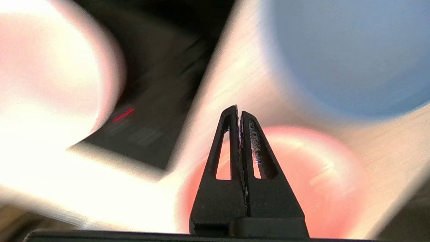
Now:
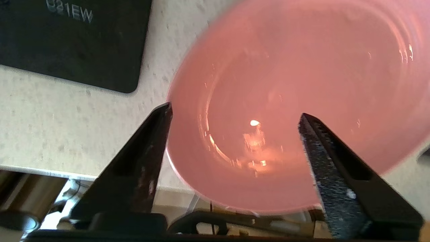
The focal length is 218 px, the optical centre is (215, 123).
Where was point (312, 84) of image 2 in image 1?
hidden
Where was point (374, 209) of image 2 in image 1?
on the gripper
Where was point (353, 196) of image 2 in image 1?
on the gripper
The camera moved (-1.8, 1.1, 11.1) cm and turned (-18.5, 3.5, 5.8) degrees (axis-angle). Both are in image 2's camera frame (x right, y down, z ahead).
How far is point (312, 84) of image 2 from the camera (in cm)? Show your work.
Match in image 1: hidden, so can't triangulate
Depth by eye ~ 15.9 cm
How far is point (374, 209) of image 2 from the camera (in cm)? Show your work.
Match in image 1: it moves with the camera, so can't triangulate
Depth by eye ~ 6.5 cm
